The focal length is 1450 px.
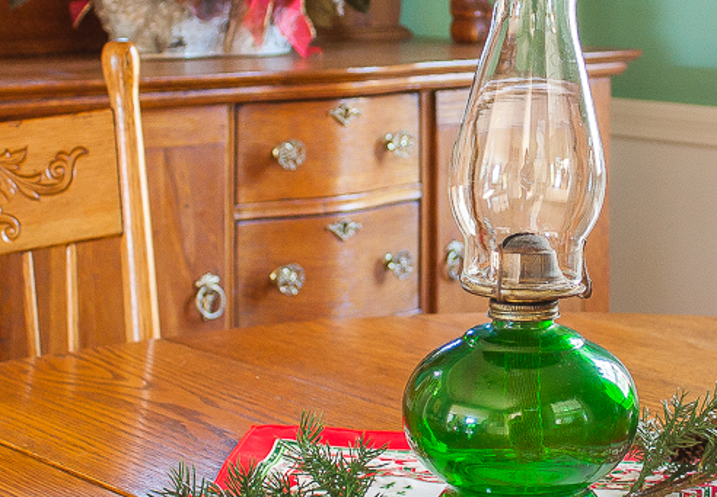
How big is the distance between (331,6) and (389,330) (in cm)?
138

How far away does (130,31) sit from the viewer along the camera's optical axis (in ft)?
8.35

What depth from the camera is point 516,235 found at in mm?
846

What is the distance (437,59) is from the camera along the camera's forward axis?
102 inches

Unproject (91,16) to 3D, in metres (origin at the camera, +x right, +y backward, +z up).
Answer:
(-0.51, -2.81, 0.44)

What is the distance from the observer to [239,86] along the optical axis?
2316 millimetres

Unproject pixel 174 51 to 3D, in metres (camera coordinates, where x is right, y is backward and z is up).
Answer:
(-0.32, -2.55, 0.34)

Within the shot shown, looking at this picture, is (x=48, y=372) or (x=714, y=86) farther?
(x=714, y=86)

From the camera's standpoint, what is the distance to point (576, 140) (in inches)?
32.9

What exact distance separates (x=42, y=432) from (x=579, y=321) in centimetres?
56

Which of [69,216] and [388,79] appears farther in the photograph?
[388,79]

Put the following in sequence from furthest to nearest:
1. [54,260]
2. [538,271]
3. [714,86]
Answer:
[714,86], [54,260], [538,271]

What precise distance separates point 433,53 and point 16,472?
1788mm

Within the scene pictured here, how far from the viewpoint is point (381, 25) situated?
3.19 metres

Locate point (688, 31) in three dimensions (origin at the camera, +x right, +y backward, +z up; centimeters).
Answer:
(70, -304, 46)

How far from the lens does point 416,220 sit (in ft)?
8.47

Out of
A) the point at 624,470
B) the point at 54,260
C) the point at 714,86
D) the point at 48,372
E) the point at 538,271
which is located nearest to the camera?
the point at 538,271

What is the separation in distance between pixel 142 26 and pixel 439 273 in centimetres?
68

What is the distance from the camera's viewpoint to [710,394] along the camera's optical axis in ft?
3.86

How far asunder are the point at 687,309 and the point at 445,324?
1.81m

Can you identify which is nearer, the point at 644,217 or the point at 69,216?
the point at 69,216

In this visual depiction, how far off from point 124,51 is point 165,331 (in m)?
0.82

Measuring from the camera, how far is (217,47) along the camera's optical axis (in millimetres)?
2605
